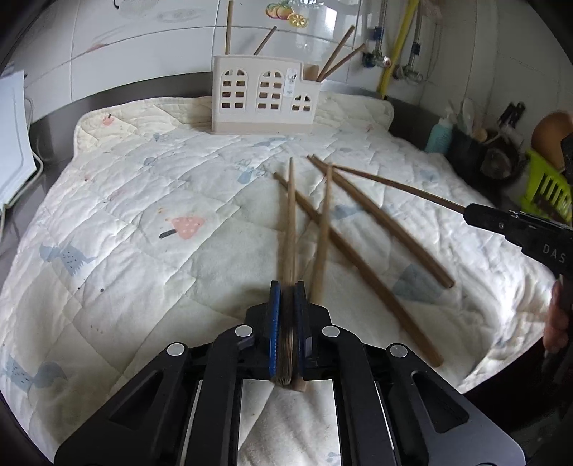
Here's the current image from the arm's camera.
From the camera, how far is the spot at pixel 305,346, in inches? 2.8 in, roughly.
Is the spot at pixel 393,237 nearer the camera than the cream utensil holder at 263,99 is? yes
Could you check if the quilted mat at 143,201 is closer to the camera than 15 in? yes
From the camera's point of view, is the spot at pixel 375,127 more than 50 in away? no
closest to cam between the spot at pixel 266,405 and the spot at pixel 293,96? The spot at pixel 266,405 is nearer the lens.
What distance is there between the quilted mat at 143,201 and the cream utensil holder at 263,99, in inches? Approximately 10.3 in.
